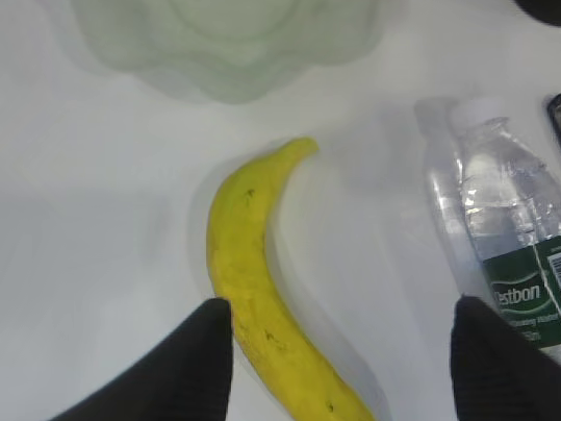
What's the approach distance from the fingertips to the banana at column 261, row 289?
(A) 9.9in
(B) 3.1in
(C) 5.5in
C
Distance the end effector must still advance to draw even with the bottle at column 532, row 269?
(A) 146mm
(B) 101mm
A
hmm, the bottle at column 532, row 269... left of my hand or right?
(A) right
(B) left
A
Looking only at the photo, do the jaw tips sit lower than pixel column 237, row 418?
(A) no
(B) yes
A
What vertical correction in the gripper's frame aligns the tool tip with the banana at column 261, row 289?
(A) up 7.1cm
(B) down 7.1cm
B
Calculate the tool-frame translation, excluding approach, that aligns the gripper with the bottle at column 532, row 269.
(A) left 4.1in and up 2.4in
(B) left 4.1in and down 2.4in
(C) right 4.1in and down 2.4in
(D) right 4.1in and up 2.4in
C
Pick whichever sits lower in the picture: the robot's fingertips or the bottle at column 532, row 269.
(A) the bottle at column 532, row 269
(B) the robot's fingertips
B
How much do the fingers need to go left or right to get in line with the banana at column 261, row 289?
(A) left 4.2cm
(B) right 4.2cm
A
